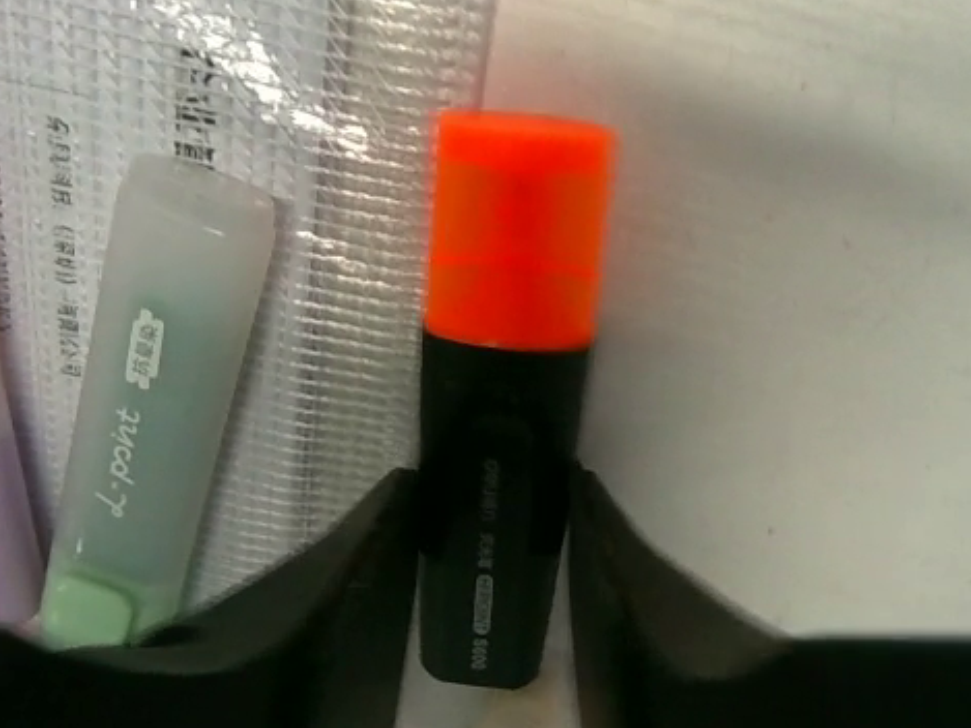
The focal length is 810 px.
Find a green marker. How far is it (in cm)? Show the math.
Pixel: (193, 232)
Endpoints: (81, 395), (225, 423)
Size in pixels = √((225 - 81)² + (423 - 395)²) = 147 px
Physical size ≈ 2.3 cm
Depth = focal length × physical size / size in pixels = 810 × 2.3 / 147 = 12.7 cm
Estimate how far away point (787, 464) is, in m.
0.145
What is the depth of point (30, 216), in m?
0.131
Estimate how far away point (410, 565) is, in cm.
11.7
